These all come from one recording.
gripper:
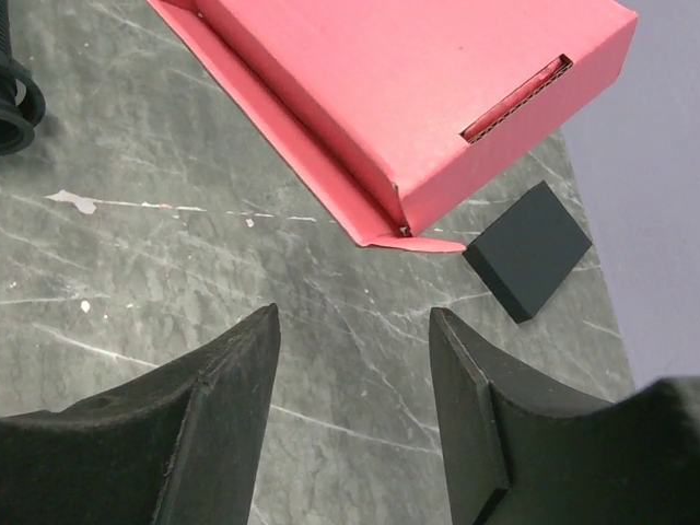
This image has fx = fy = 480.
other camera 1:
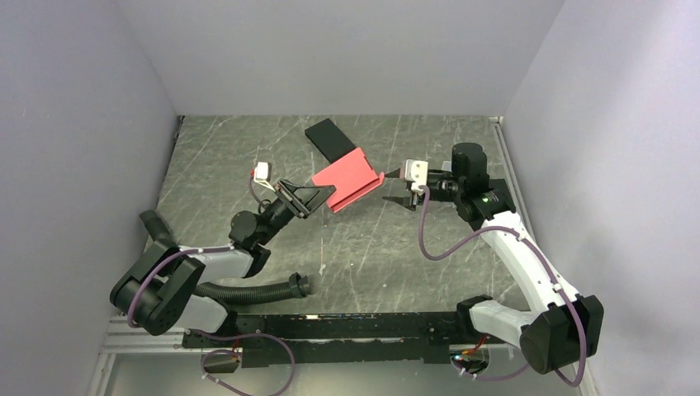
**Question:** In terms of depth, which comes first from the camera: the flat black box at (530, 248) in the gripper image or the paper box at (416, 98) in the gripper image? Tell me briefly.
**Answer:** The paper box, I think.

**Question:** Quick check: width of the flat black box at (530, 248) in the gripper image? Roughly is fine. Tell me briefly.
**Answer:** roughly 0.10 m

